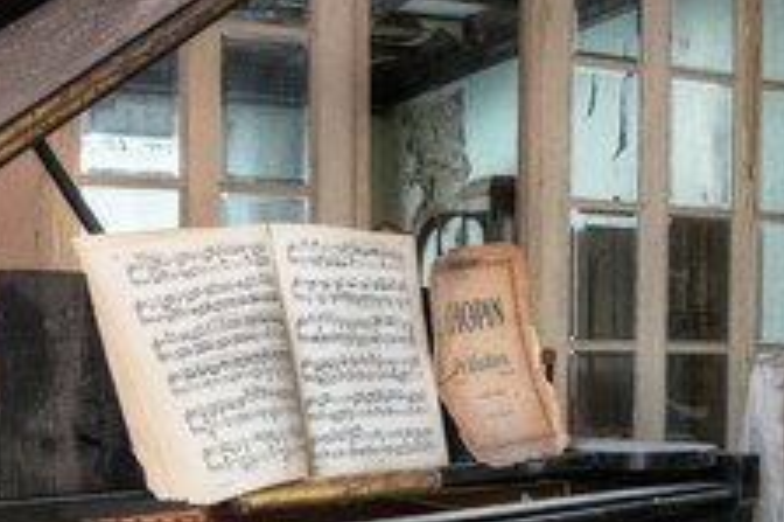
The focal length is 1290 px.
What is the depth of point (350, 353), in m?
1.676
